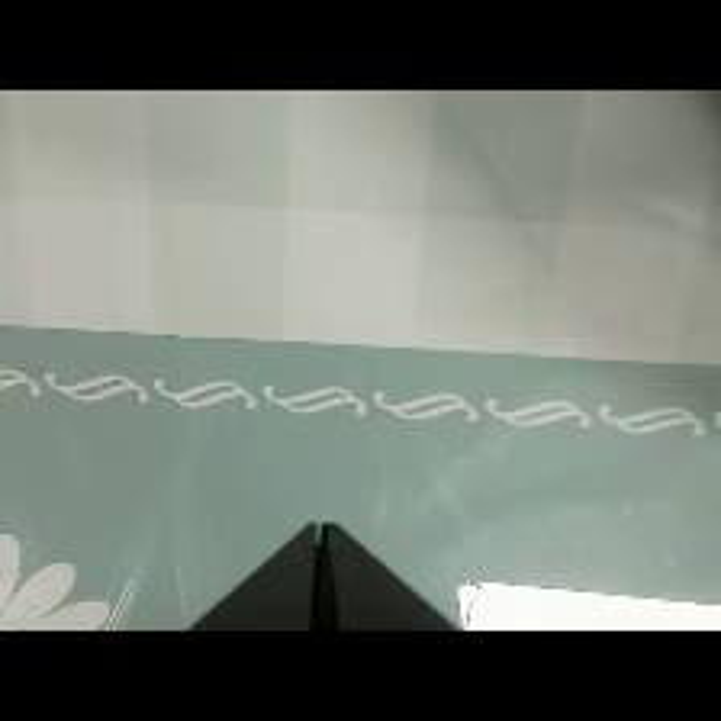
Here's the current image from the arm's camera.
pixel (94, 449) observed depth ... 10 inches
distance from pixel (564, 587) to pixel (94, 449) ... 7 inches
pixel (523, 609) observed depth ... 11 inches
